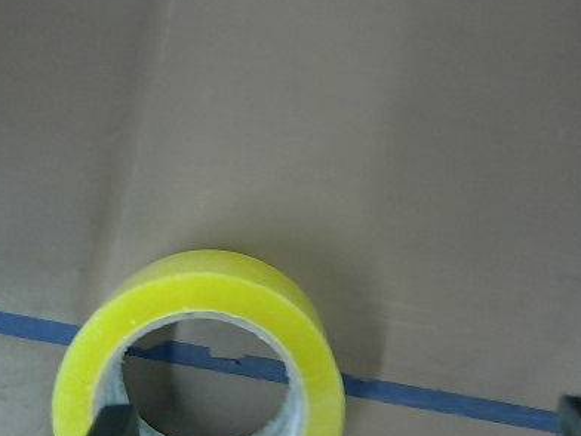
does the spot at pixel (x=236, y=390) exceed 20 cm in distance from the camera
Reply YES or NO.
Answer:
YES
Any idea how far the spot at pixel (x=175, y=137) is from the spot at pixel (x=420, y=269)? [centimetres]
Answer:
12.6 cm
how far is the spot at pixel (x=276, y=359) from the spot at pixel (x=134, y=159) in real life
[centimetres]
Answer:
11.2 cm
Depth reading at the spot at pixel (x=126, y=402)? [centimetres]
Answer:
31.7 cm
